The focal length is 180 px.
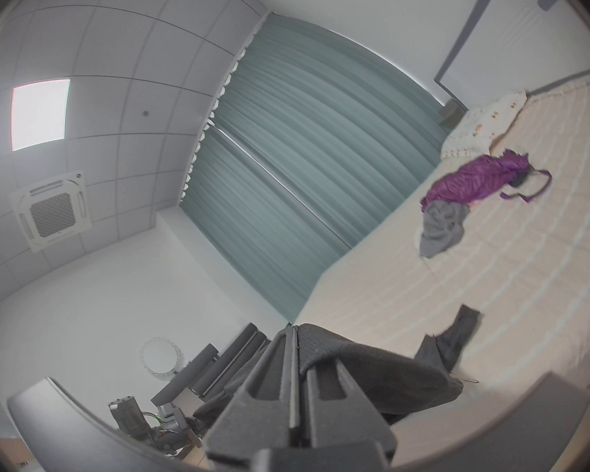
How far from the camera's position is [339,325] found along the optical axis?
2.292ft

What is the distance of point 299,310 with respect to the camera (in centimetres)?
257.9

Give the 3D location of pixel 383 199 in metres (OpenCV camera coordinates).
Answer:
(0.867, -0.356, 1.644)

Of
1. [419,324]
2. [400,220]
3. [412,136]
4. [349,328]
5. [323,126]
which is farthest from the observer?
[323,126]

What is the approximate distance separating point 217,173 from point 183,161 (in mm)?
655

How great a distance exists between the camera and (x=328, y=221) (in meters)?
1.952

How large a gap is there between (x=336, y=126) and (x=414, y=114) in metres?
0.741

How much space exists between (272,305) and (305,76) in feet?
10.092

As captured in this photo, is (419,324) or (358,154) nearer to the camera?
(419,324)

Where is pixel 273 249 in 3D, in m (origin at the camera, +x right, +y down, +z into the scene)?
(-0.280, 0.178, 2.388)

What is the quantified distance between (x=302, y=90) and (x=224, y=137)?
1.175 meters

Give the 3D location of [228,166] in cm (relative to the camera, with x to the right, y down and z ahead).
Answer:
(-88.7, -92.0, 224.7)

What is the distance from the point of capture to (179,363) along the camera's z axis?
176.5 centimetres

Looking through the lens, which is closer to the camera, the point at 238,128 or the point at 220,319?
the point at 238,128

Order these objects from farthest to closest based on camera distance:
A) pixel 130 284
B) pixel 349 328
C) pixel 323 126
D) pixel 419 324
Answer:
pixel 130 284
pixel 323 126
pixel 349 328
pixel 419 324

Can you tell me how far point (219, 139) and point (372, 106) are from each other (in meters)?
1.903

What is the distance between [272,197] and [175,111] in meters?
1.627

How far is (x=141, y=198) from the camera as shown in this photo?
213.1 cm

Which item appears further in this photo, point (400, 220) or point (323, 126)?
point (323, 126)

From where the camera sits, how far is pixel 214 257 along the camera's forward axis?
2767mm

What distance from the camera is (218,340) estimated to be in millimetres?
2254

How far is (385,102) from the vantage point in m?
1.329

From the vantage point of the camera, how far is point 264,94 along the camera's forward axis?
5.659 feet
